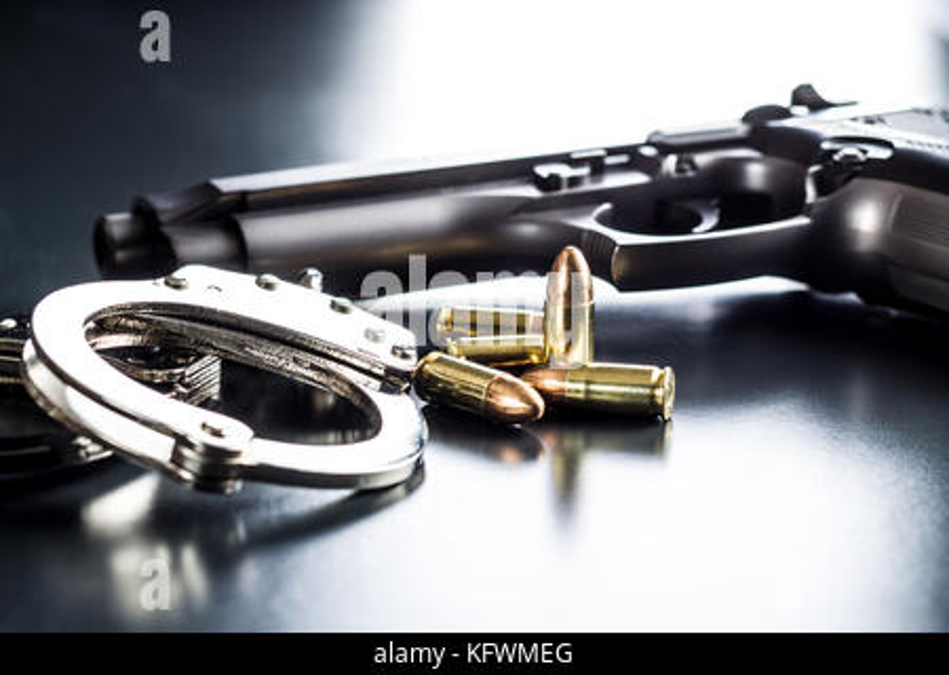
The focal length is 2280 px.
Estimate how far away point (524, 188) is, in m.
0.503
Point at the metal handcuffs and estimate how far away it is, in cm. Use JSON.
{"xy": [243, 338], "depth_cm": 41.7}
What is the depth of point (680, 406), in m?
0.435
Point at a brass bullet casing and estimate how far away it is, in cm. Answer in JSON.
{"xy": [608, 389], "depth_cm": 42.5}
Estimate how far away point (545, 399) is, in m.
0.430
